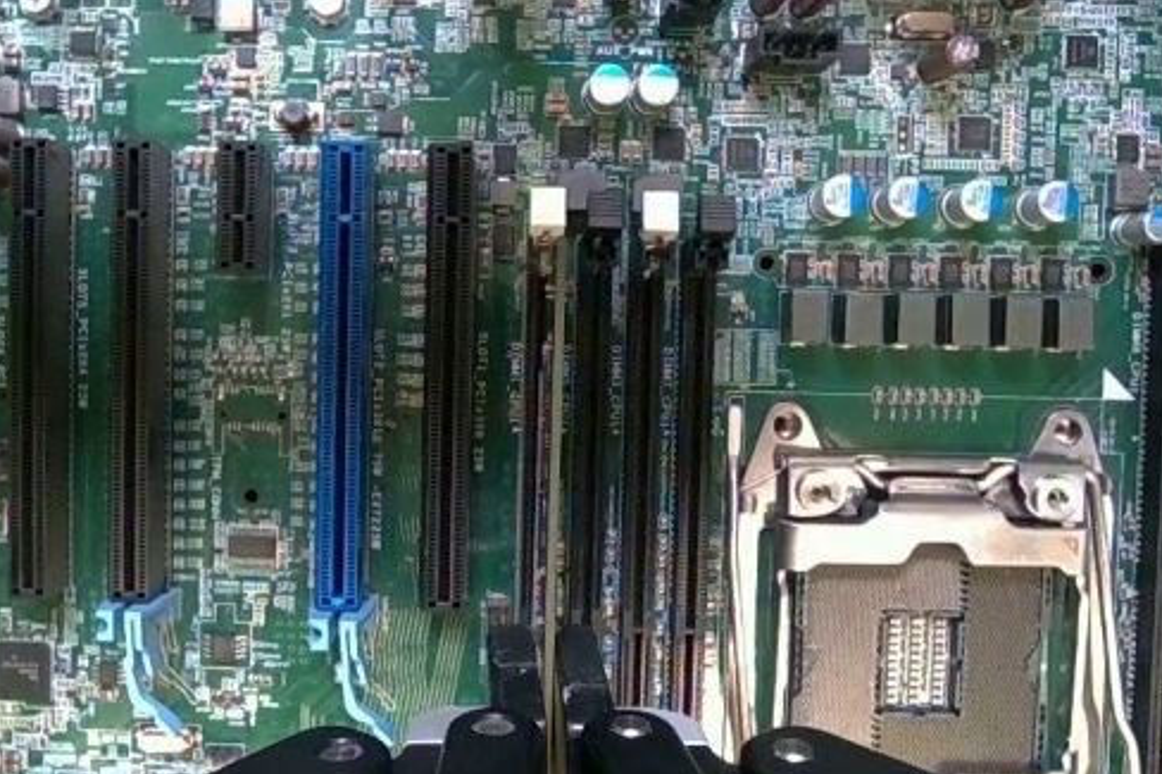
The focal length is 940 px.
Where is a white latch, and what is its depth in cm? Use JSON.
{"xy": [548, 213], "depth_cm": 16.8}
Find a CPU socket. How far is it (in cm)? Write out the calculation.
Pixel: (920, 620)
Endpoints: (728, 617), (1116, 624)
Apparent span = √((1116 − 728)² + (624 − 617)²) = 388 px
Real span ≈ 7.6 cm
Distance from the camera = focal length × real span / apparent span = 940 × 7.6 / 388 = 18.4 cm
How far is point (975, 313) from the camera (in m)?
0.180
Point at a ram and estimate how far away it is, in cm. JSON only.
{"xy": [548, 451], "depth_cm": 18.2}
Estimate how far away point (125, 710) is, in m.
0.192
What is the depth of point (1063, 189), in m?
0.177
